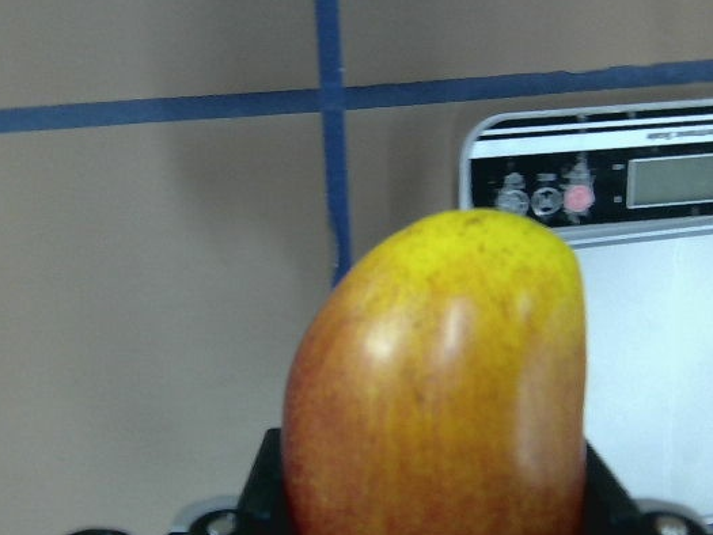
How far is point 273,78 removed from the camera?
0.878 ft

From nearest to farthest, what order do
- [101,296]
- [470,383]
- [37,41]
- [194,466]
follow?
[470,383], [37,41], [101,296], [194,466]

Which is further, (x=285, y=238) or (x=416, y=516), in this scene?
(x=285, y=238)

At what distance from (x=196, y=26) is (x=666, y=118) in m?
0.203

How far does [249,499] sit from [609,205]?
213 mm

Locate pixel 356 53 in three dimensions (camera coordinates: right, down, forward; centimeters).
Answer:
(0.0, -9.2, 26.9)

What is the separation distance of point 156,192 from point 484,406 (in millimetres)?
205

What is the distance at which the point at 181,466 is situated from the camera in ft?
0.983

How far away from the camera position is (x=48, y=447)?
11.43 inches

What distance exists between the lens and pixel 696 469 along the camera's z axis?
0.294 meters

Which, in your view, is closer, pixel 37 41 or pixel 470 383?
pixel 470 383

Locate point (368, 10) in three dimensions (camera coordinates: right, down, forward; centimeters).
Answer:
(0.5, -10.9, 26.6)

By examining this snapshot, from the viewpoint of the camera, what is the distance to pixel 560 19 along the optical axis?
0.905ft

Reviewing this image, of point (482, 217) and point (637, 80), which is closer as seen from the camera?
point (482, 217)

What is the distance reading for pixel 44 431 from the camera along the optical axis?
0.946 ft

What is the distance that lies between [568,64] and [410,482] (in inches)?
9.07

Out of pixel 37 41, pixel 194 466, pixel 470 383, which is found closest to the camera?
pixel 470 383

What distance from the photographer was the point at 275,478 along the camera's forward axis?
13.0 centimetres

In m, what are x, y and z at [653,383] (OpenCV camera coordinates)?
(0.134, 0.052, 0.283)

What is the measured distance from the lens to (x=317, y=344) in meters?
0.122

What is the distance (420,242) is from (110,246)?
195 millimetres

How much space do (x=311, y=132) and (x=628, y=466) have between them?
209 millimetres

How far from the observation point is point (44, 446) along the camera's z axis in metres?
0.290
